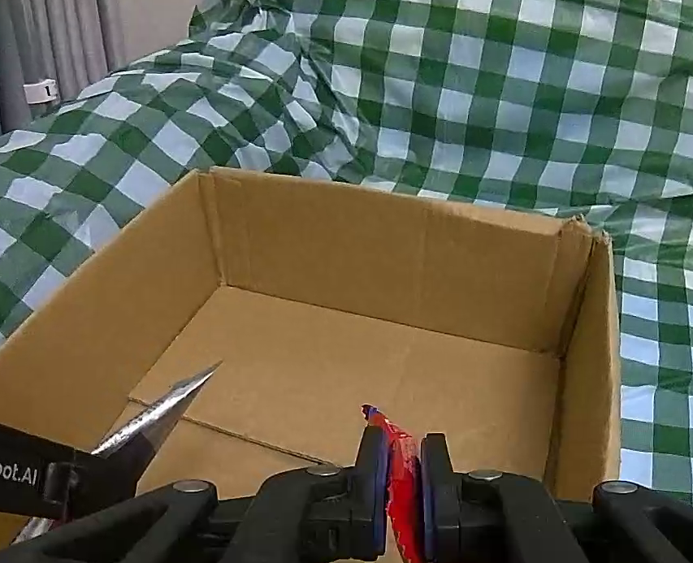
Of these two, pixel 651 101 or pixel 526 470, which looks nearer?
pixel 526 470

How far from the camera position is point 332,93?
0.613 meters

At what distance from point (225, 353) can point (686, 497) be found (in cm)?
32.0

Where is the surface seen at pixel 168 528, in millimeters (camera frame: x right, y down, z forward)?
(-25, 34, 77)

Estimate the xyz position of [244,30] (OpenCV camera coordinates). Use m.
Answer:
(-0.110, -0.260, 0.589)

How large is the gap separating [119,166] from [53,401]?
0.174 metres

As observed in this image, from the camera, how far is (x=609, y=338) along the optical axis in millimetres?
261

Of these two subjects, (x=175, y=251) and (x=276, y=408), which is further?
(x=175, y=251)

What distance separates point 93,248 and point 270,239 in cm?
12.6

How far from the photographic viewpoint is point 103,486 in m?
0.180

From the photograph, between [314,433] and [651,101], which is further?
[651,101]

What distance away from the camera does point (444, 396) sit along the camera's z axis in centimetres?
37.2

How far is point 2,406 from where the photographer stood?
0.266 metres

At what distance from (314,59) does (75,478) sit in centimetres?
53.3

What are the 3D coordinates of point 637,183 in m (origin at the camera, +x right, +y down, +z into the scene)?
(0.269, -0.094, 0.516)

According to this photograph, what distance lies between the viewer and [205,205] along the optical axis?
42.6 centimetres

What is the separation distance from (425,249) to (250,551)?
325 mm

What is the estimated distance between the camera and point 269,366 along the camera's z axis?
39.9cm

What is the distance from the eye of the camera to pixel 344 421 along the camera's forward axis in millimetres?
360

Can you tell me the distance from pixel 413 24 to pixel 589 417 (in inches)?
17.58

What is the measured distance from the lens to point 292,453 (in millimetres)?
341

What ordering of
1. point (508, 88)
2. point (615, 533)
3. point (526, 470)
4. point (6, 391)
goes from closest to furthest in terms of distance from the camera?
point (615, 533)
point (6, 391)
point (526, 470)
point (508, 88)

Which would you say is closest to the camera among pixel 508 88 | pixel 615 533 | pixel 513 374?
pixel 615 533
